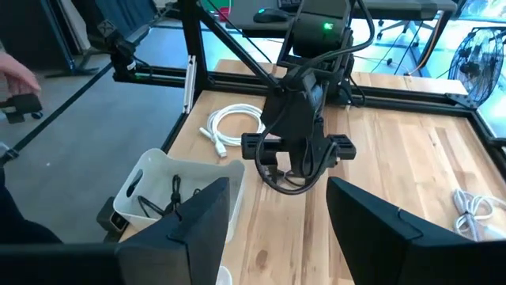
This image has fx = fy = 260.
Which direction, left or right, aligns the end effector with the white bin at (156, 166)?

Left

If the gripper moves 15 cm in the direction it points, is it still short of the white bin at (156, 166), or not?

Yes

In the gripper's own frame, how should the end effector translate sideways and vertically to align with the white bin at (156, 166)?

21.1 cm left / 16.5 cm down

